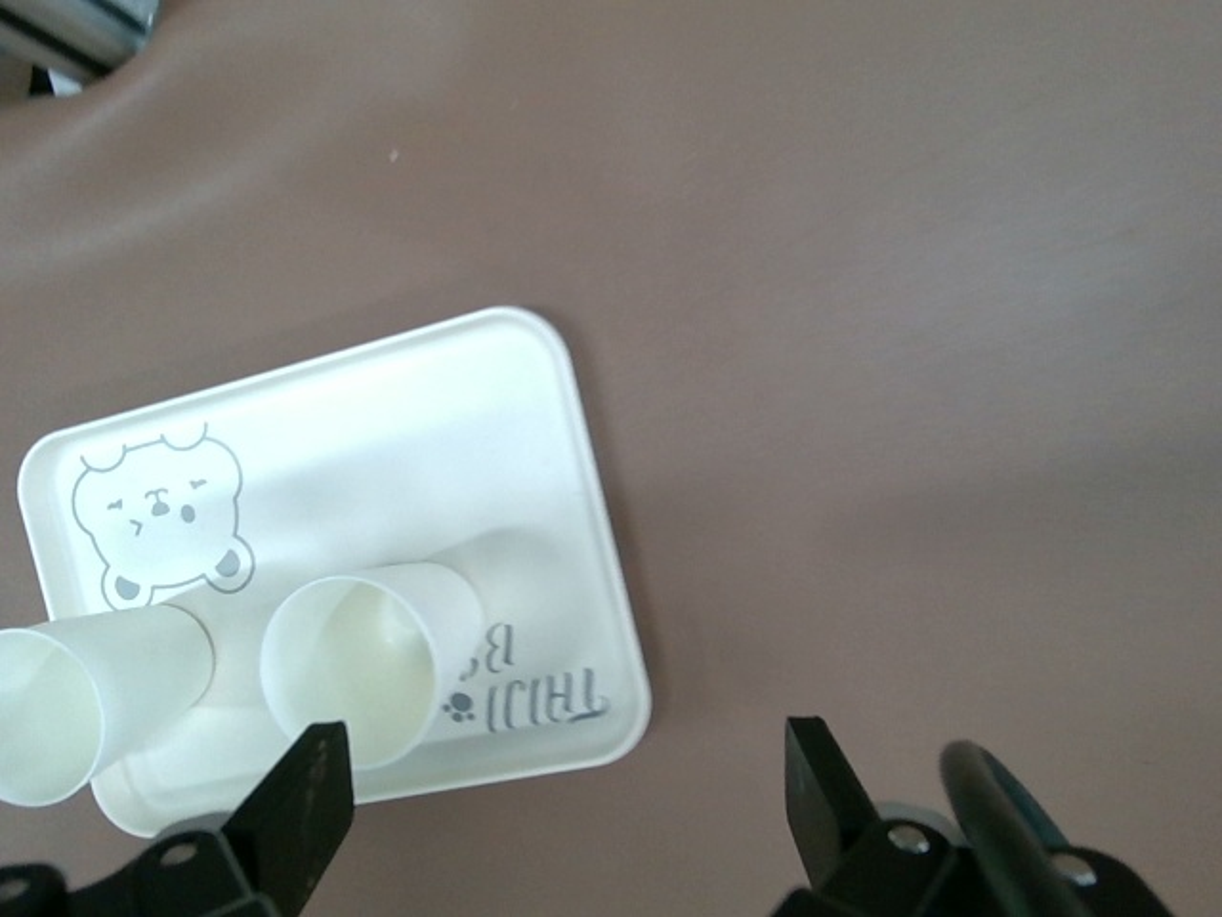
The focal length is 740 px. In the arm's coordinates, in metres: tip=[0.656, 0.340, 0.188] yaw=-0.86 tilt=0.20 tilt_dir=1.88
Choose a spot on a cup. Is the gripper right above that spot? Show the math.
Cup: pixel (134, 663)
Spot straight below the gripper: (662, 570)
Offset right in the image: about -0.229 m
Offset up in the image: about -0.033 m
Image right, in the arm's axes = (cos(yaw), sin(yaw)) = (cos(-0.86), sin(-0.86)) = (0.652, -0.758)
Image up, in the arm's axes = (-sin(yaw), cos(yaw)) = (0.758, 0.652)
Move = offset right * image right + offset up * image up = -0.229 * (0.652, -0.758) + (-0.033) * (0.758, 0.652) = (-0.174, 0.152) m
Target = tip + move = (0.656, 0.340) + (-0.174, 0.152) = (0.482, 0.492) m
Distance to move = sqrt((-0.174)^2 + 0.152^2) = 0.231 m
Lined up (within 0.02 m)? 0.231 >= 0.02, so no
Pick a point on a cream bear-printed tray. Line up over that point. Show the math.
Cream bear-printed tray: pixel (430, 444)
Spot straight below the gripper: (662, 570)
Offset right in the image: about -0.112 m
Offset up in the image: about 0.062 m
Image right, in the arm's axes = (cos(yaw), sin(yaw)) = (cos(-0.86), sin(-0.86)) = (0.652, -0.758)
Image up, in the arm's axes = (-sin(yaw), cos(yaw)) = (0.758, 0.652)
Move = offset right * image right + offset up * image up = -0.112 * (0.652, -0.758) + 0.062 * (0.758, 0.652) = (-0.026, 0.125) m
Target = tip + move = (0.656, 0.340) + (-0.026, 0.125) = (0.630, 0.465) m
Distance to move = sqrt((-0.026)^2 + 0.125^2) = 0.128 m
Lined up before the move (within 0.02 m)? 0.128 >= 0.02, so no
